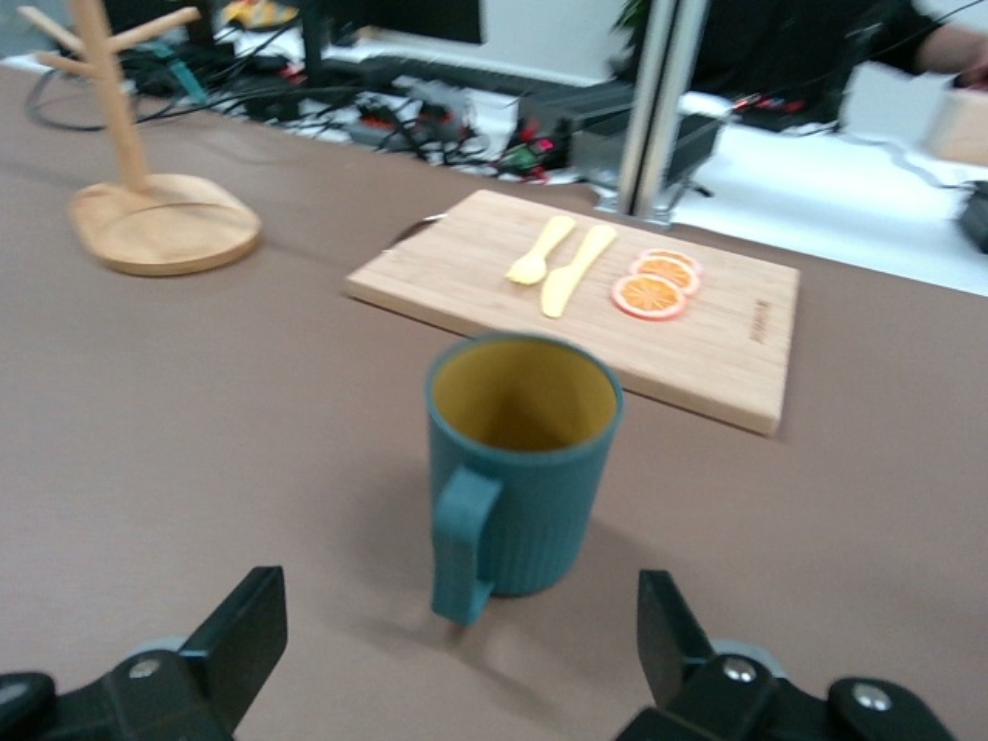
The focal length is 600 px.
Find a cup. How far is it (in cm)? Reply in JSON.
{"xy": [525, 465], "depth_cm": 22.1}
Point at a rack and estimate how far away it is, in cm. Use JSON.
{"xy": [147, 203], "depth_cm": 56.6}
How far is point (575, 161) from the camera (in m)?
0.764
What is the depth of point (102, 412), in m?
0.354
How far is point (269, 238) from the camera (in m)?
0.551
